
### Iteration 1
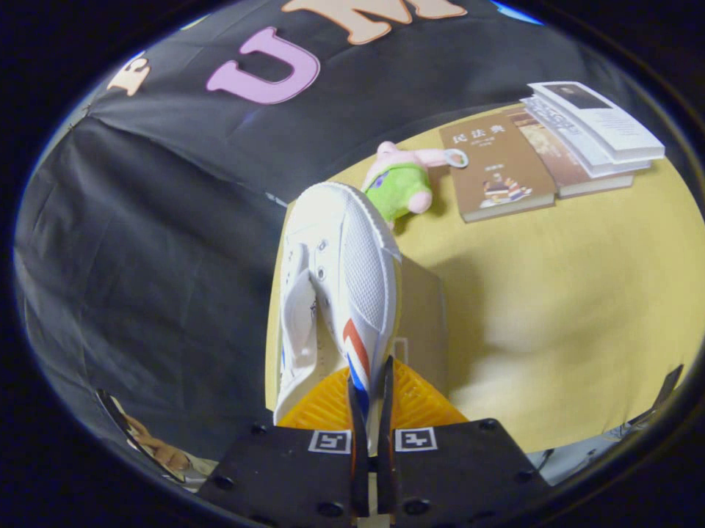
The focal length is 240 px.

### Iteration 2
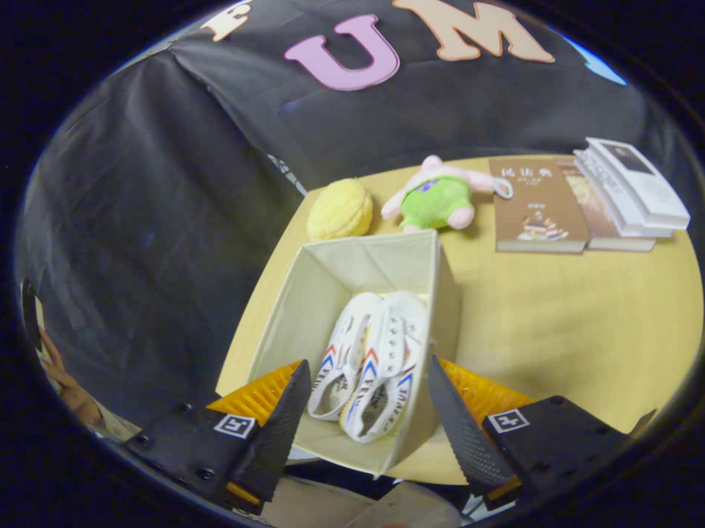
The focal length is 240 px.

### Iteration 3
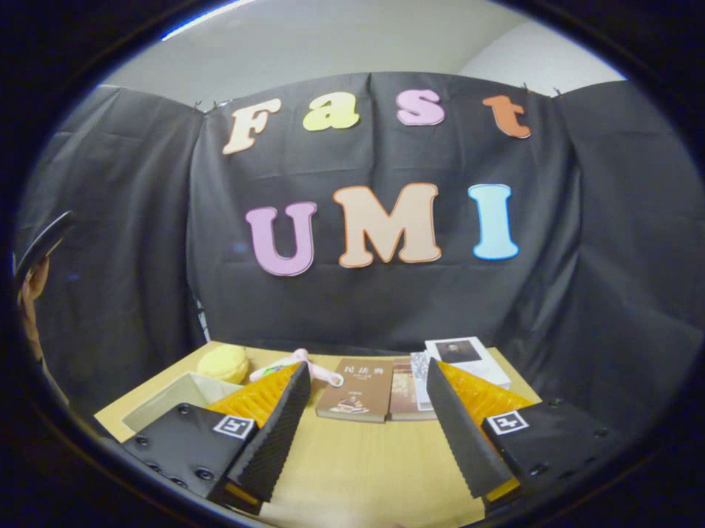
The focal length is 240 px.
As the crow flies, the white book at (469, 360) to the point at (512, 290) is 42.0cm.
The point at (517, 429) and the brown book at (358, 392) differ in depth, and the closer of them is the point at (517, 429).
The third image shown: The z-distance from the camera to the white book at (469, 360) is 50.2cm.
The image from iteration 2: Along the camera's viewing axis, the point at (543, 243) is 29.5cm out.
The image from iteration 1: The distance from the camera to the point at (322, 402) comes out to 9.5cm.
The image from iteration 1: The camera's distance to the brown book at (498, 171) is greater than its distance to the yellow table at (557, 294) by 8.3cm.
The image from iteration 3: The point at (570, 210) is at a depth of 65.4cm.
